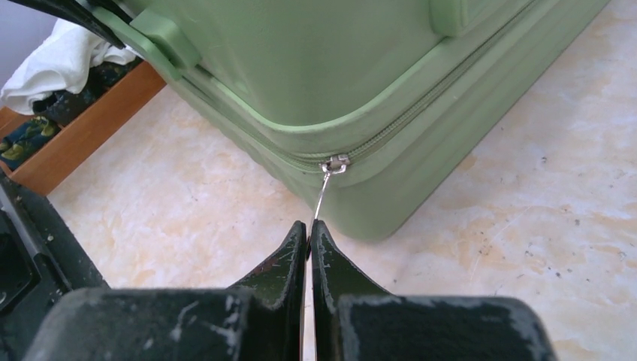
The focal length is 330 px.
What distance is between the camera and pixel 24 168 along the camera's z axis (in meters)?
0.423

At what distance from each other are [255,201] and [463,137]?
200mm

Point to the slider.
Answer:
(335,163)

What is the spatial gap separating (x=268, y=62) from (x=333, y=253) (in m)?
0.074

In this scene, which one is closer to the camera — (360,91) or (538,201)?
(360,91)

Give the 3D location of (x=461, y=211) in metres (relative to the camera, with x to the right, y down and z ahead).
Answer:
(0.112, 0.023, 0.254)

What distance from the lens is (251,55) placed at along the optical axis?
0.401 feet

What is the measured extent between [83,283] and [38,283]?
5.7cm

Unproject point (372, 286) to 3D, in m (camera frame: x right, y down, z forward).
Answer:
(0.013, 0.025, 0.077)

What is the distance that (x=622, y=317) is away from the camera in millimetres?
188

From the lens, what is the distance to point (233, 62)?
0.137 m

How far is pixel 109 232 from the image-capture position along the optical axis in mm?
371

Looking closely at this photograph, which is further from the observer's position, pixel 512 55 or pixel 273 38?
pixel 512 55

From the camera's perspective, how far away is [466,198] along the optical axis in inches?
10.20

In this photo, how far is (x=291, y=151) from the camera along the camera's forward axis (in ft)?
0.523

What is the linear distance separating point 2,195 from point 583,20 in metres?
0.768

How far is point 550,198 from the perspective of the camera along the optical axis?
23.8 cm

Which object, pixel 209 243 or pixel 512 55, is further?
pixel 209 243
